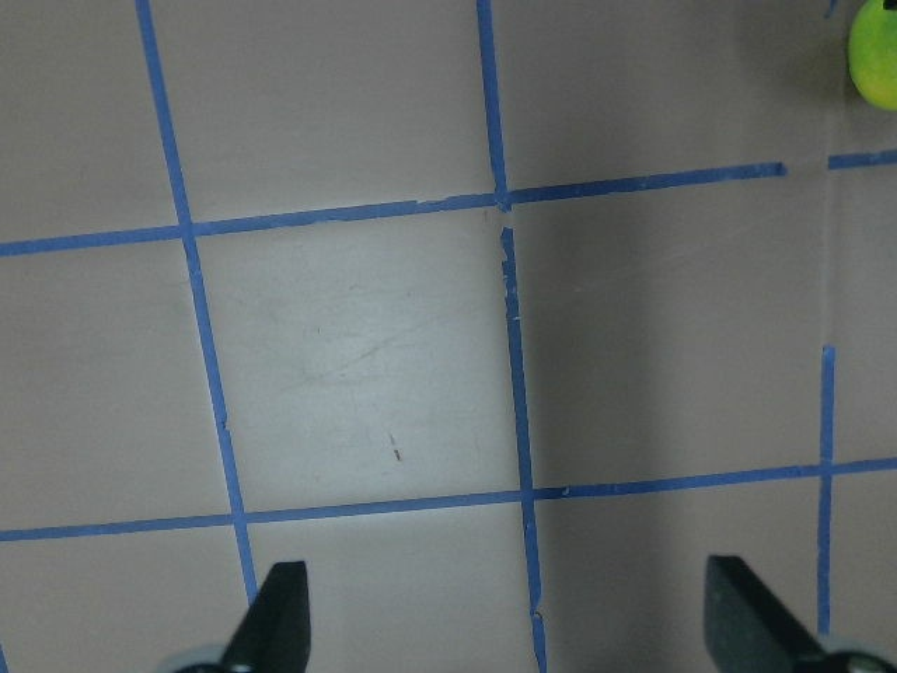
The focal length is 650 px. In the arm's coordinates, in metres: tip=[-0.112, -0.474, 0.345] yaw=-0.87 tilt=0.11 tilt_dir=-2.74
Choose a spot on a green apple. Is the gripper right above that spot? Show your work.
Green apple: pixel (873, 31)
Where the gripper would land: (482, 319)
Gap right in the picture ≈ 0.248 m
Gap up in the picture ≈ 0.193 m
Picture right, in the arm's axes = (cos(yaw), sin(yaw)) = (cos(-0.87), sin(-0.87)) = (0.645, -0.764)
Picture up, in the arm's axes = (-sin(yaw), cos(yaw)) = (0.764, 0.645)
Move = gap right × picture right + gap up × picture up = 0.248 × (0.645, -0.764) + 0.193 × (0.764, 0.645) = (0.307, -0.065) m
Goal = tip + move = (-0.112, -0.474) + (0.307, -0.065) = (0.195, -0.539) m
Distance to move = √(0.307² + (-0.065)²) = 0.314 m
Lined up (within 0.02 m)? 0.314 ≥ 0.02, so no
